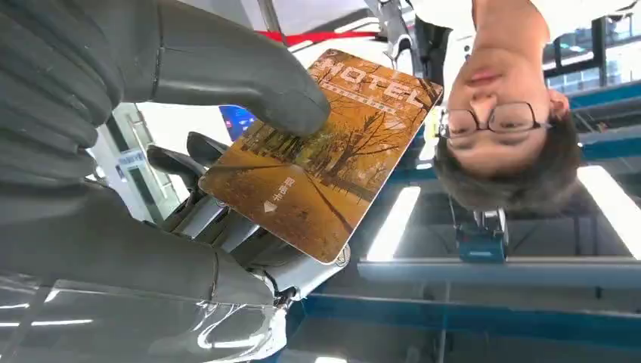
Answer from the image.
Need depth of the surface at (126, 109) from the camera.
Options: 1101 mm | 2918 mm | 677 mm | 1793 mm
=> 2918 mm
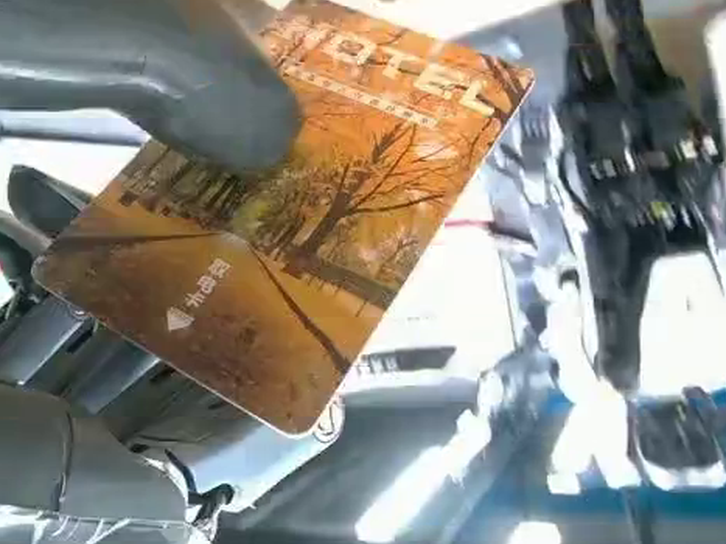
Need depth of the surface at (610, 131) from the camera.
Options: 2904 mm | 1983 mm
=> 1983 mm
